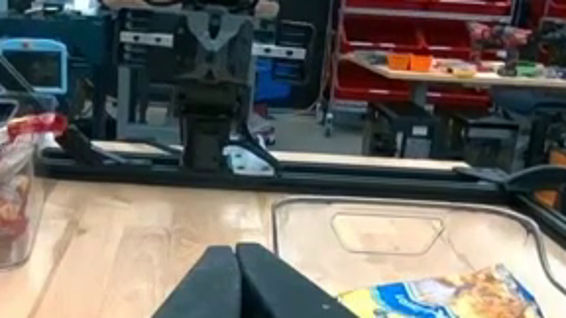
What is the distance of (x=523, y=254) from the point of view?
2.182 feet

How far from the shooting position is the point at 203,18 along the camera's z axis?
58.1cm

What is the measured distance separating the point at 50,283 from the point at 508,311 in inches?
13.36

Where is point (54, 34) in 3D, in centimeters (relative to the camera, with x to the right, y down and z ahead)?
(-99.7, -54.6, 264.5)

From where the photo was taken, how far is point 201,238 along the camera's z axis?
2.023 ft

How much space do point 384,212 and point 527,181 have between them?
7.27 inches

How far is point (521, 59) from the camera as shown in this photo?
11.707 feet

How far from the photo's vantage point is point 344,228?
686 millimetres

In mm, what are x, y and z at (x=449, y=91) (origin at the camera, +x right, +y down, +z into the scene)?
(831, -349, 3471)

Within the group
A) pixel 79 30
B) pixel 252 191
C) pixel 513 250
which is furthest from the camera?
pixel 79 30

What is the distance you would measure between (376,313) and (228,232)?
32.8cm

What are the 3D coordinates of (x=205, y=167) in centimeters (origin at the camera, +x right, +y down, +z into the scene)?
(-9.6, 1.1, 76.6)

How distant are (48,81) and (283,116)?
2.252 meters

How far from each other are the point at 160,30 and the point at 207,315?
58.5 cm

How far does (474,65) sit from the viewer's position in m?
3.381

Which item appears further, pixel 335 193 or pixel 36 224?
pixel 335 193

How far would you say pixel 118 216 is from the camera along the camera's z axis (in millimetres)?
644

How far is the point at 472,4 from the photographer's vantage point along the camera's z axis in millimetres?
4624

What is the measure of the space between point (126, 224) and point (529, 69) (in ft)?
10.343

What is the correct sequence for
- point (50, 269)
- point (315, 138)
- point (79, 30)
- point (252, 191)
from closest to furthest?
point (50, 269) → point (252, 191) → point (79, 30) → point (315, 138)

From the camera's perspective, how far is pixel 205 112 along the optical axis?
748 mm

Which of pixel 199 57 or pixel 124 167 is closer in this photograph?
pixel 199 57

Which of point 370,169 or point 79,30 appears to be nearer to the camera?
point 370,169
